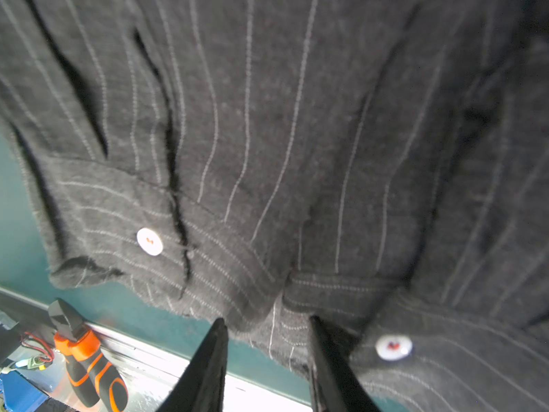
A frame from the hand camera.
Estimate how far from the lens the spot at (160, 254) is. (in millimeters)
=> approx. 90 mm
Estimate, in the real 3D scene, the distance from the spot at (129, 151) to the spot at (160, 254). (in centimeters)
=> approx. 4.0 cm
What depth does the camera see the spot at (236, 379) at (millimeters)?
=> approx. 183 mm
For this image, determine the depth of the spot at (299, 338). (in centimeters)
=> approx. 10.5 cm
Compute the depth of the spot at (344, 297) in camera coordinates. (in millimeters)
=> approx. 80 mm
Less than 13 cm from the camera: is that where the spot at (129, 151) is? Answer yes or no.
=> yes
